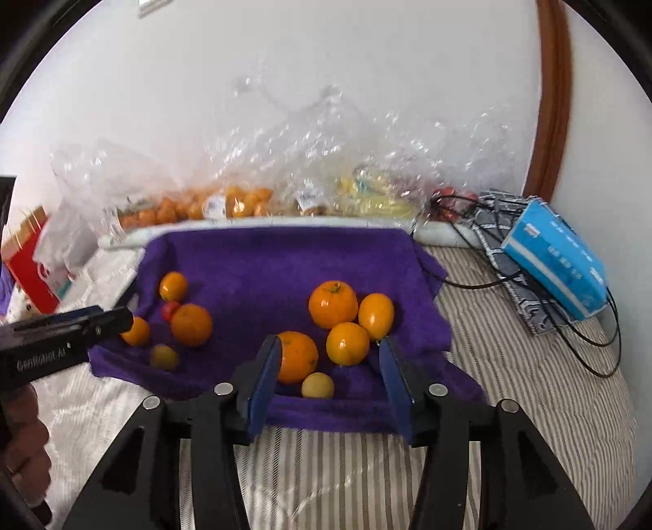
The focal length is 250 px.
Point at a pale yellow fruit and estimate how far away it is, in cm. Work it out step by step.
Location: (317, 385)
Opposite edges: (301, 384), (334, 386)
Size in the image = √((334 - 301)² + (386 - 384)²) = 33 px
Real size ≈ 2.3 cm
Distance from the camera = focal length × real size / size in the image = 250 × 2.3 / 33 = 17.4 cm
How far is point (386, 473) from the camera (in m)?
0.134
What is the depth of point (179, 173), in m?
0.401
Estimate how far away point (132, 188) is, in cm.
34.3
